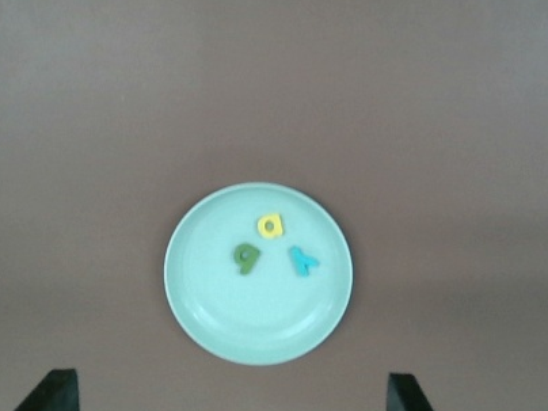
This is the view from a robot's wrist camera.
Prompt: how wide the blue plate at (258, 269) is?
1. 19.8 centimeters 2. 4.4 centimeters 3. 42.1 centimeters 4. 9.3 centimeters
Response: 1. 19.8 centimeters

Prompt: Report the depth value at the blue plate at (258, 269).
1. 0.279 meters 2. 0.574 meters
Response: 2. 0.574 meters

